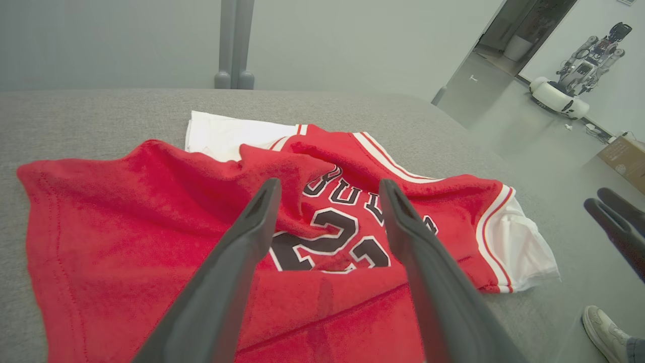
Q: How far away from the viewer does the spot at pixel [488, 161] sit? Give it in inches. A rough figure will do.
A: 18 inches
Q: What's the z-distance of the spot at pixel [404, 91] from the camera? Give it in inches. A rough figure will do.
A: 42 inches
Q: Measure the spot at pixel [537, 85] to the spot at pixel [195, 80], straight line. Give it in inches. A rough figure will do.
A: 135 inches
Q: Need depth of the spot at pixel [297, 33] from the camera. Give it in inches. A rough figure will do.
A: 26 inches
Q: What is the distance between the camera and the spot at pixel [537, 85]? Give it in inches. A rough figure will do.
A: 103 inches
Q: Quick one: depth of the spot at pixel [573, 71]? Give it in inches. A rough figure will do.
A: 93 inches
Q: Which one is deeper in the image, the spot at pixel [546, 73] or the spot at pixel [195, 80]?
A: The spot at pixel [546, 73]
Q: If I drew a straight line from the spot at pixel [546, 73] to the spot at pixel [404, 91], how long would it be? Give it in inches. A rough figure will do.
A: 136 inches
